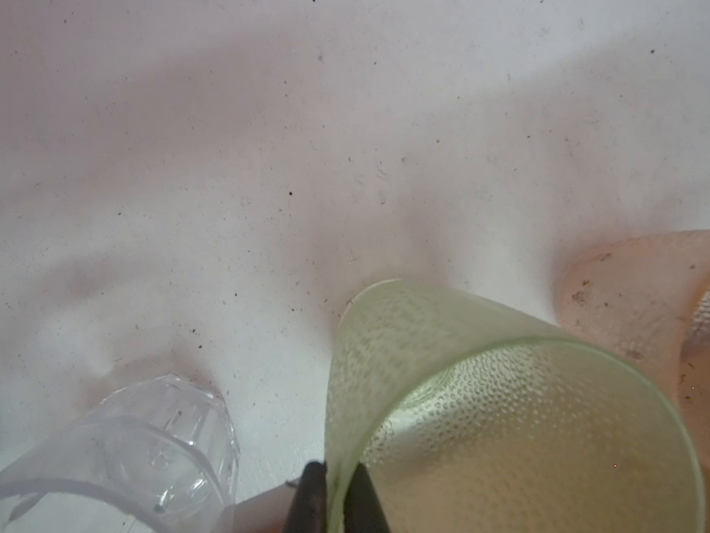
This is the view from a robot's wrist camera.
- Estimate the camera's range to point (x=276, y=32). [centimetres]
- 17.5 centimetres
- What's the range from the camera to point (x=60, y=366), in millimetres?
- 186 millimetres
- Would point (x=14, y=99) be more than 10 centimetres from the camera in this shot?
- yes
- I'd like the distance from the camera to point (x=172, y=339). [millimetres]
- 189 millimetres
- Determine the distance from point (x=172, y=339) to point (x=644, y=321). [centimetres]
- 18.1 centimetres
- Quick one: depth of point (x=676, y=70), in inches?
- 7.8 inches
